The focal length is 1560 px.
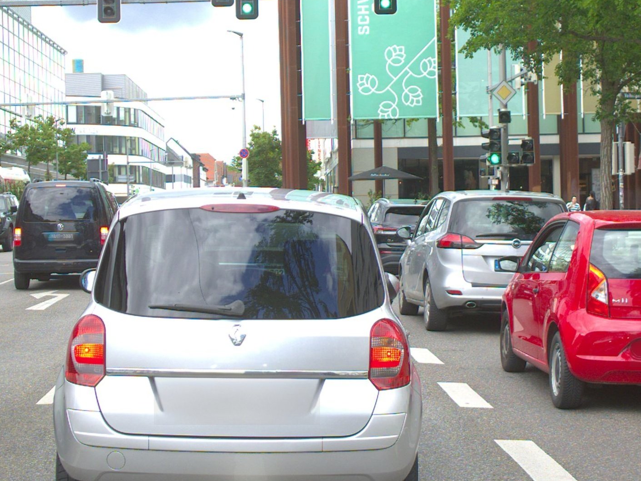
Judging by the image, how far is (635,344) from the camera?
11006mm

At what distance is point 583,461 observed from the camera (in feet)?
30.9

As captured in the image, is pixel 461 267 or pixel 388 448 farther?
pixel 461 267

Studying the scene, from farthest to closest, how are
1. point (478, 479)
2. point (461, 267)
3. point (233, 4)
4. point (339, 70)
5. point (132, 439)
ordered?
point (339, 70) → point (233, 4) → point (461, 267) → point (478, 479) → point (132, 439)

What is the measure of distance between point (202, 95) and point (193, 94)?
0.41 m

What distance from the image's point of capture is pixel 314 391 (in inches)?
264

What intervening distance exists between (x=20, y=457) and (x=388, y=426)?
3.22 m

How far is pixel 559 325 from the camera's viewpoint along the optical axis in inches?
467

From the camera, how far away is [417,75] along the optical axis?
64830mm

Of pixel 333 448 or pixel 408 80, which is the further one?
pixel 408 80

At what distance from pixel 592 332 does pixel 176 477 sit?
5177 mm

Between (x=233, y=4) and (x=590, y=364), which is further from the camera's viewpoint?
(x=233, y=4)

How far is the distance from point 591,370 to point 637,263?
83 centimetres

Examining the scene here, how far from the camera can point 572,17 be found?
2507 cm

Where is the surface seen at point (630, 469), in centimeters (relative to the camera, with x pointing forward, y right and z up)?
(905, 178, -131)

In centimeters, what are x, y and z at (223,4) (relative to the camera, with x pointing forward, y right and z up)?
(3435, -213, 518)

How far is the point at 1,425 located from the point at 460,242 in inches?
328

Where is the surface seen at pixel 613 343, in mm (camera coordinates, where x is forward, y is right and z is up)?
(11046, 2058, -721)

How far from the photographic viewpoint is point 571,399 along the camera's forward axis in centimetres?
1149

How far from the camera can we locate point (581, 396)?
36.9 ft

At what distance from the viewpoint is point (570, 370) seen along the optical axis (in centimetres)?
1144

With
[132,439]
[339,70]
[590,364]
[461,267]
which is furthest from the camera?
[339,70]

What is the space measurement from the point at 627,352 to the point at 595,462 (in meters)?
1.78
